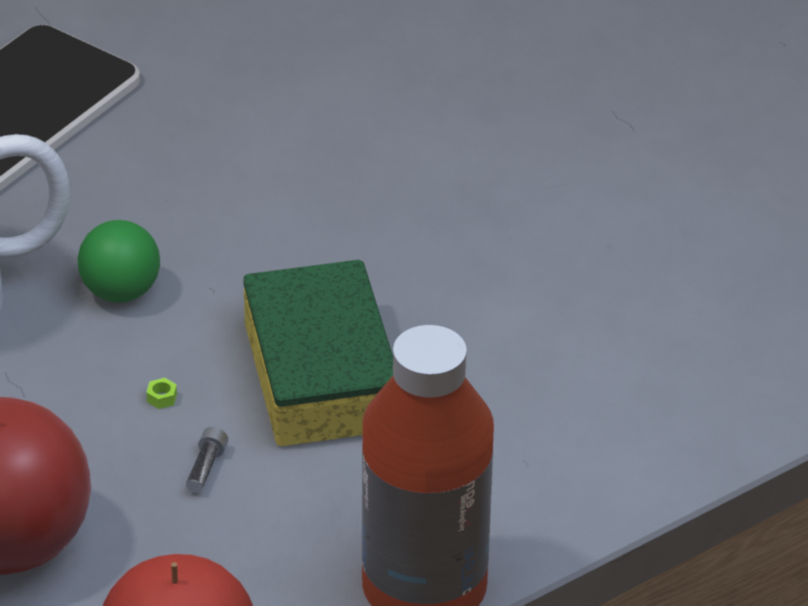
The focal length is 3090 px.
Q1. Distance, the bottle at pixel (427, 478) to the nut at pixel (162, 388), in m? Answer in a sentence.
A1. The nut at pixel (162, 388) lies at a distance from the bottle at pixel (427, 478) of about 0.21 m.

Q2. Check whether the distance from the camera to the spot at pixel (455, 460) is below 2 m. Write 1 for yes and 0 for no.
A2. 1

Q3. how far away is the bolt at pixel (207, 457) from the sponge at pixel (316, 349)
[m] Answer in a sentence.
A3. The direct distance between the sponge at pixel (316, 349) and the bolt at pixel (207, 457) works out to 0.07 m.

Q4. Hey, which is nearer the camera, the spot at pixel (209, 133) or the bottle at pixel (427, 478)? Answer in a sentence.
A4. Between the spot at pixel (209, 133) and the bottle at pixel (427, 478), the lens is nearest to the bottle at pixel (427, 478).

